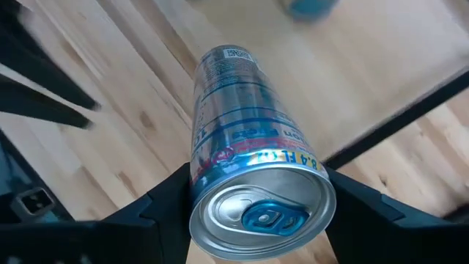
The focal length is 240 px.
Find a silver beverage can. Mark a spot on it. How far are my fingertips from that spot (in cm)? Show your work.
Where the fingertips would meet: pixel (262, 172), depth ≈ 10.9 cm
Silver beverage can: pixel (262, 190), depth ≈ 7.8 cm
Forward = object depth - fingertip depth = 7.8 - 10.9 = -3.1 cm
Right of the fingertips ≈ -0.3 cm
Down from the fingertips ≈ 0.1 cm
Straight-line distance = √(forward² + right² + down²) = √((-3.1)² + (-0.3)² + 0.1²) = 3.1 cm
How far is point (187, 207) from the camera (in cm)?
8.5
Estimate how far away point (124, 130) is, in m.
0.42
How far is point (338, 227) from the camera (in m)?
0.09
